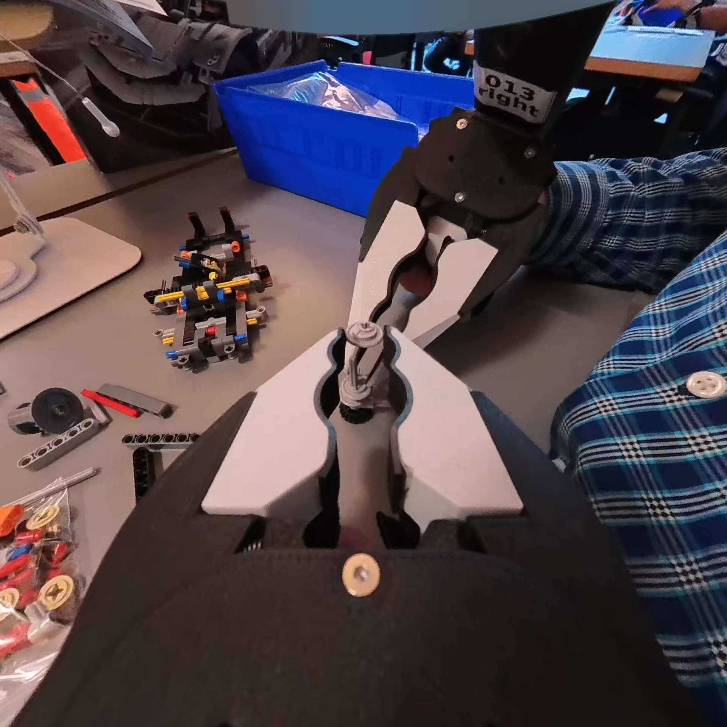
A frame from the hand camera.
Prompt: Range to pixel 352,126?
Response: 29.3 cm

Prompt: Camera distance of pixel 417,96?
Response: 42.1 cm

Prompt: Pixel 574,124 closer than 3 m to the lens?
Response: yes

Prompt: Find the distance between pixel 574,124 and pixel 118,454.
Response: 221.0 cm

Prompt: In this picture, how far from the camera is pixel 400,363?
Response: 10.8 cm

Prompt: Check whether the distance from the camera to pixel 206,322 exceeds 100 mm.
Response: yes

